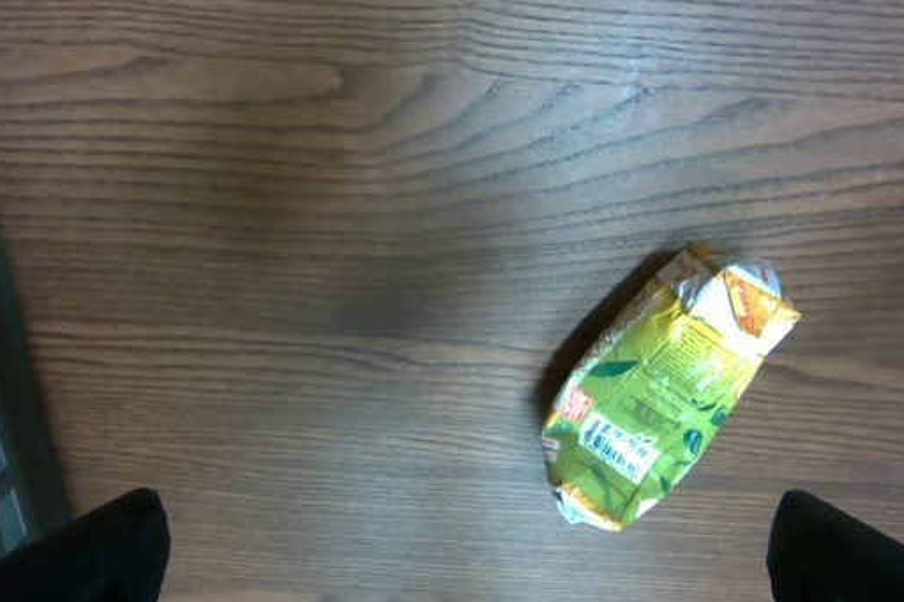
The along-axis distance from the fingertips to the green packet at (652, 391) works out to 5 inches.
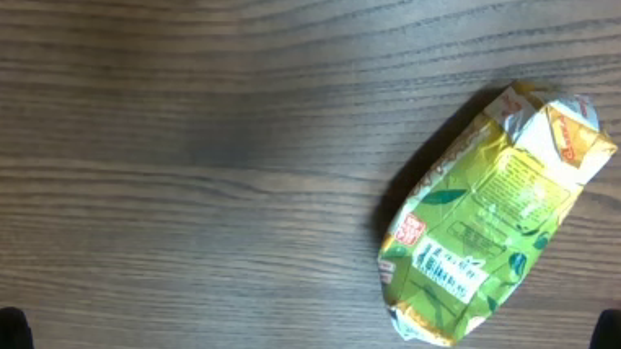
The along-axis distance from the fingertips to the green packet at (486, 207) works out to 5 inches.
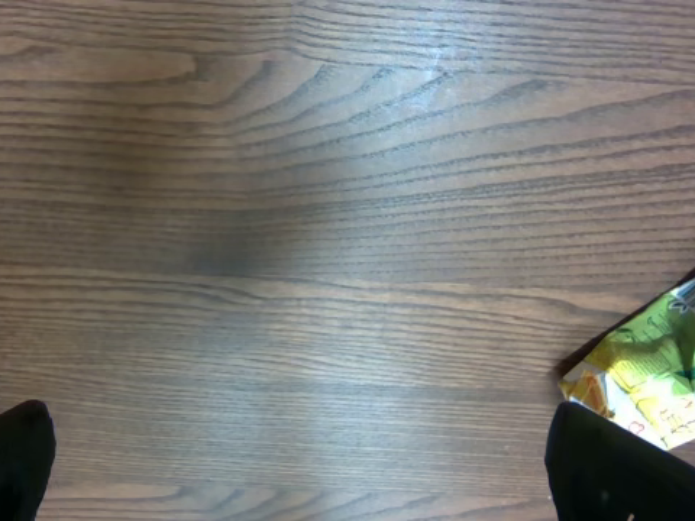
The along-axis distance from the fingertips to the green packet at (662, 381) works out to 6 inches.
